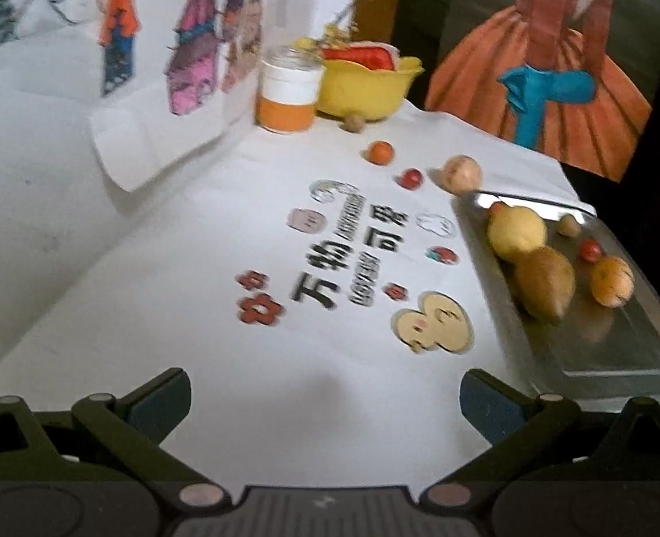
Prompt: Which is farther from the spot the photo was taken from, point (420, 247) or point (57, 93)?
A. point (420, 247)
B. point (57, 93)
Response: A

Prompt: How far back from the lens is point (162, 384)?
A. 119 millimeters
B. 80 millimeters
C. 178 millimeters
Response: A

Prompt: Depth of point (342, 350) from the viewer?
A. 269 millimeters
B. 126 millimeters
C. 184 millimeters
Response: A

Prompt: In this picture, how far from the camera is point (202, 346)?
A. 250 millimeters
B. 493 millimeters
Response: A

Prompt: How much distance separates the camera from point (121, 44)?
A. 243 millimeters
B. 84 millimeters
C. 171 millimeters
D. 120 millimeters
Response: A

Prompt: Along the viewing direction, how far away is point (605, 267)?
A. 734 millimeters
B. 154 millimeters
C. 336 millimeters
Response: C

